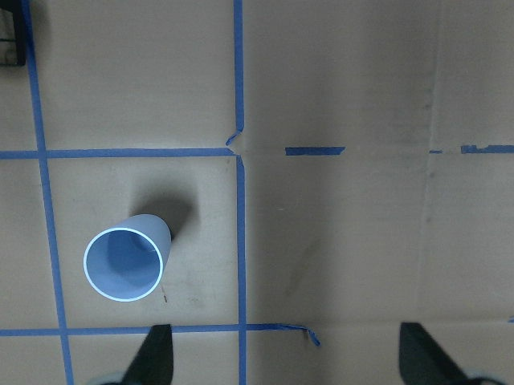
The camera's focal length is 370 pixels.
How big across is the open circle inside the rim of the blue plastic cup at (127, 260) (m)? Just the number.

0.074

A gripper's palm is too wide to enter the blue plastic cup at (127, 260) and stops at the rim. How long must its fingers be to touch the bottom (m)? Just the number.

0.101

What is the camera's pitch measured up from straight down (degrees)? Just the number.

12

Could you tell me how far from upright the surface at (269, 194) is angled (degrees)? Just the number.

90

